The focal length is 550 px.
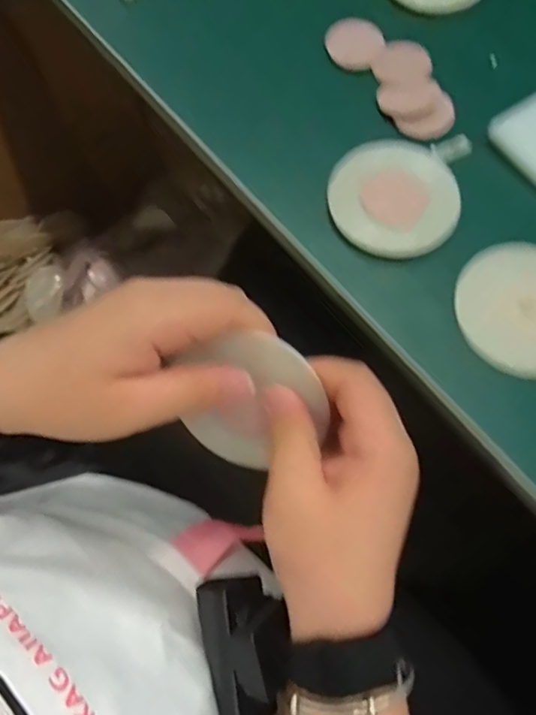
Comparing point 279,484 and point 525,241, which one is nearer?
point 279,484

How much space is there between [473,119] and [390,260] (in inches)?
5.16

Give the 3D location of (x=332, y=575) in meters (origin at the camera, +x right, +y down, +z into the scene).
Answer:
(0.028, 0.095, 0.238)

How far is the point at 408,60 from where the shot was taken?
41.7 cm

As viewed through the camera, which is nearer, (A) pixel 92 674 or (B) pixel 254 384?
(A) pixel 92 674

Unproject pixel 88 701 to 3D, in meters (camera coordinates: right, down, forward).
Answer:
(-0.071, 0.135, 0.215)

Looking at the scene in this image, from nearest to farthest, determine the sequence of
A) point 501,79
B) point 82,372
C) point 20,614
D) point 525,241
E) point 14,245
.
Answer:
point 20,614
point 82,372
point 525,241
point 501,79
point 14,245

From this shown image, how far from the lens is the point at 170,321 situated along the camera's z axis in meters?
0.251

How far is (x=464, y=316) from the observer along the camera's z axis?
1.155ft

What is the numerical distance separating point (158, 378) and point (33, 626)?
0.114 metres

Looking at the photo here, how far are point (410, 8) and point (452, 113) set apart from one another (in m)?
0.109

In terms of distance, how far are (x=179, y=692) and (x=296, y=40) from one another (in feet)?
1.440

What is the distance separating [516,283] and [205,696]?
11.78 inches

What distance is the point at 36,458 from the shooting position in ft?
0.959

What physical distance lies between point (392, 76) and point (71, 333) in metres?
0.313

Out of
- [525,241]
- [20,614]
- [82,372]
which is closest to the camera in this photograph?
[20,614]

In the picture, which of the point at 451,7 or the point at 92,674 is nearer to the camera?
the point at 92,674

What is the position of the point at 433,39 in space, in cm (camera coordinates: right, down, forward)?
(12.8, -24.5, 42.2)

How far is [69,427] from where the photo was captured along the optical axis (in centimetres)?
26.4

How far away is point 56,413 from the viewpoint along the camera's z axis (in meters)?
0.263

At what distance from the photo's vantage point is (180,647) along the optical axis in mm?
278

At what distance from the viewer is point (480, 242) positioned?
362mm

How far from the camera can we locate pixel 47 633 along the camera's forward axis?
224mm
